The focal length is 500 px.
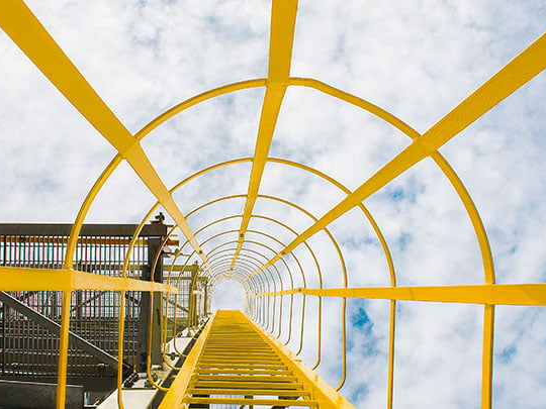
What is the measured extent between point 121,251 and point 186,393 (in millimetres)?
2623

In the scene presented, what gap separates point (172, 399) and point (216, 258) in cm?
942

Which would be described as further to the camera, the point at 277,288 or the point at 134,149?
the point at 277,288

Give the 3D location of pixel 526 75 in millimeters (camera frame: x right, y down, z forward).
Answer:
(799, -409, 1615)

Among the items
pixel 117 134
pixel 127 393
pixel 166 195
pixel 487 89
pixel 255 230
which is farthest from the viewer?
pixel 255 230

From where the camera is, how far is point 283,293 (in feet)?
32.7

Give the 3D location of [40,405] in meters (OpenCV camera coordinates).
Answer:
(-1.90, 1.64, 4.04)

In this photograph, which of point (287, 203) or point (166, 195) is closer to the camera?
point (166, 195)

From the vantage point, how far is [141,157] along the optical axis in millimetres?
2521

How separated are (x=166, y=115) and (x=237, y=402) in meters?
2.72

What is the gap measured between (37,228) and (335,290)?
352 cm

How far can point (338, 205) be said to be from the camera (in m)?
4.06

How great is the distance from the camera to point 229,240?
10.3 meters

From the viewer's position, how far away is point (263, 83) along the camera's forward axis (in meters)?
2.39

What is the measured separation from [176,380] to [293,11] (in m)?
3.83

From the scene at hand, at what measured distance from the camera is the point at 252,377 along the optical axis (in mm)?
4988

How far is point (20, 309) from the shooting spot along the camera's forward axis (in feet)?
17.3

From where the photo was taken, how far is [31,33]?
136 centimetres

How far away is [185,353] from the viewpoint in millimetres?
8283

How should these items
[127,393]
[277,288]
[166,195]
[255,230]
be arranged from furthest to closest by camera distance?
[277,288]
[255,230]
[127,393]
[166,195]

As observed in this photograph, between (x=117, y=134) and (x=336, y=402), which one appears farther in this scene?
(x=336, y=402)

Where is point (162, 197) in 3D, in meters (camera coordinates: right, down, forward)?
(-0.78, -0.05, 3.49)

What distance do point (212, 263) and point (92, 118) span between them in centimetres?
1242
